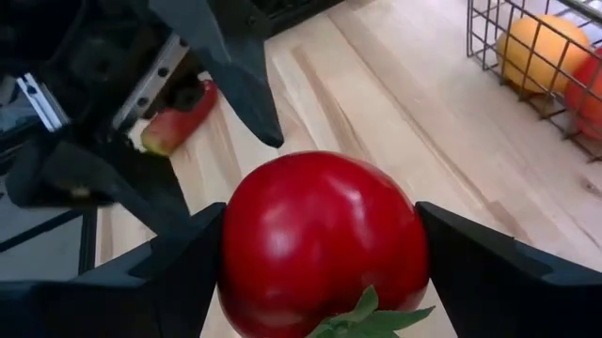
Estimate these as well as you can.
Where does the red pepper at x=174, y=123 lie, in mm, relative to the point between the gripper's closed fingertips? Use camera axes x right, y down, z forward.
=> (-163, -72, 261)
